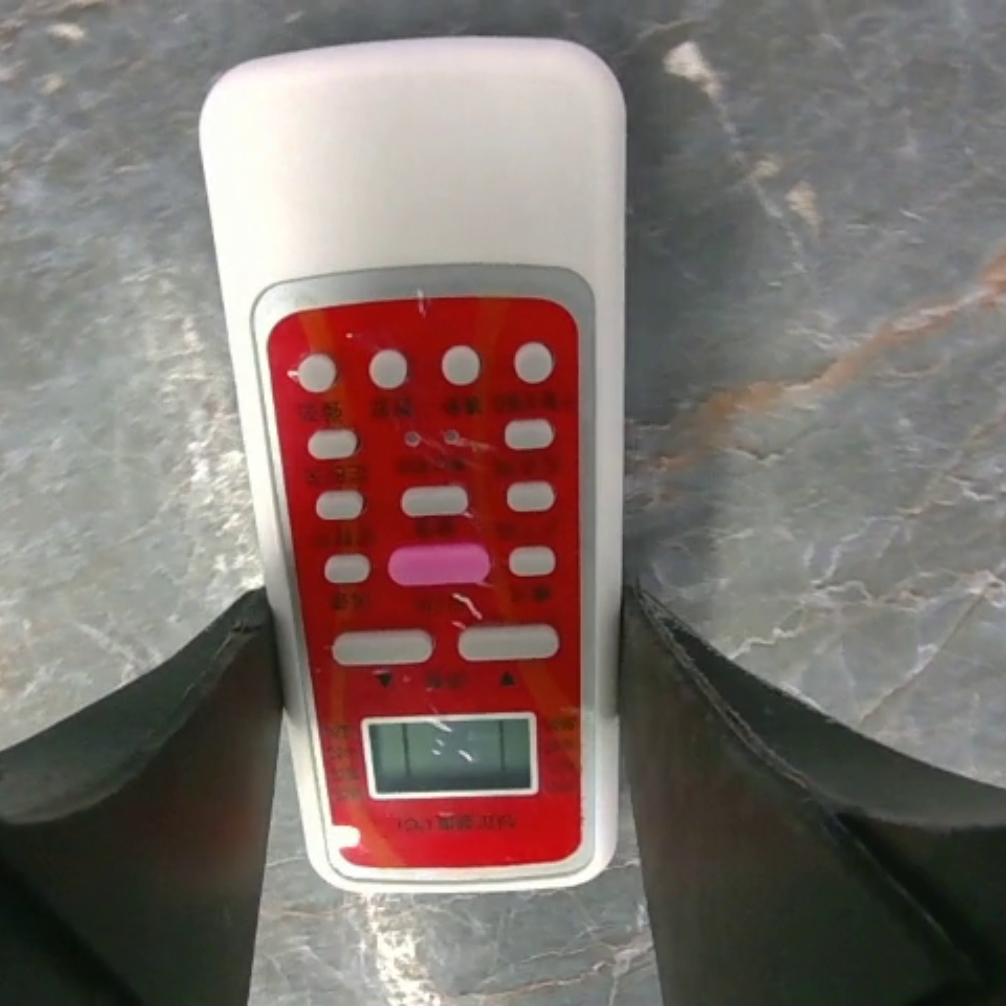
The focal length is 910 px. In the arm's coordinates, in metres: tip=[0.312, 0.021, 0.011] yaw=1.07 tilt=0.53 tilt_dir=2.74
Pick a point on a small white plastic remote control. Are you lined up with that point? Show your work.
Small white plastic remote control: at (411, 158)
Where the gripper would land: (452, 609)
Gap right in the image: about -0.003 m
Gap up in the image: about 0.069 m
Image right, in the arm's axes = (cos(yaw), sin(yaw)) = (cos(1.07), sin(1.07)) = (0.480, 0.877)
Image up, in the arm's axes = (-sin(yaw), cos(yaw)) = (-0.877, 0.480)
Move = gap right * image right + gap up * image up = -0.003 * (0.480, 0.877) + 0.069 * (-0.877, 0.480) = (-0.062, 0.030) m
Goal = tip + move = (0.312, 0.021) + (-0.062, 0.030) = (0.250, 0.051) m
Length of the move = sqrt((-0.062)^2 + 0.030^2) = 0.069 m
Lined up (within 0.02 m)? 0.069 >= 0.02, so no
